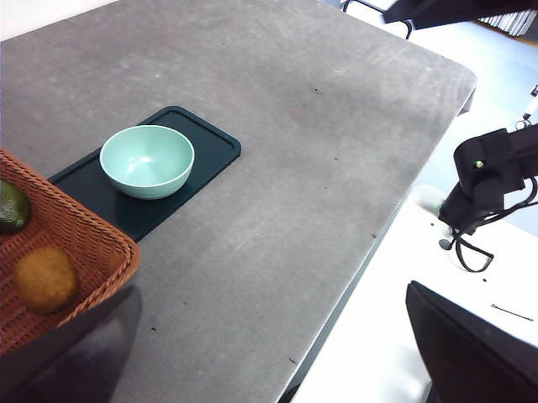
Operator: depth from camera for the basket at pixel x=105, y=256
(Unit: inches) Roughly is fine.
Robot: Around 17 inches.
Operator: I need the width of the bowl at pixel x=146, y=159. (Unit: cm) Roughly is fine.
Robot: That'd be about 12 centimeters.
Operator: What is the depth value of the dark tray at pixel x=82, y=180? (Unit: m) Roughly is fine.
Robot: 0.55 meters or so.
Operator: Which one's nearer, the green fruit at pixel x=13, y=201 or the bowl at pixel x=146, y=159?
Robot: Closer: the green fruit
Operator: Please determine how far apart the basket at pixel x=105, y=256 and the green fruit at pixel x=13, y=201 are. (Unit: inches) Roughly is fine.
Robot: roughly 5 inches
